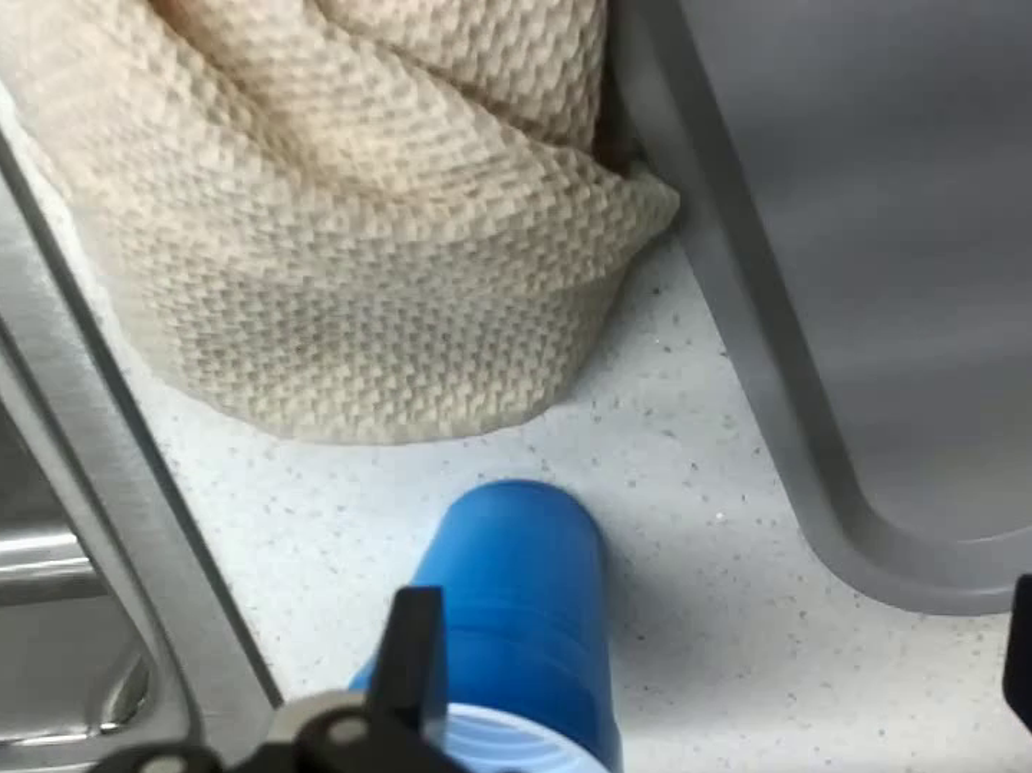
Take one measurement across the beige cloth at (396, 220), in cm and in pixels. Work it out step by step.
True span ≈ 14.0 cm
Edges: (79, 220), (668, 220)
Span in the image = 668 − 79 = 589 px
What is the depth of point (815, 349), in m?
0.311
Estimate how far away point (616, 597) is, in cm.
38.0
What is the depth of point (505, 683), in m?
0.258
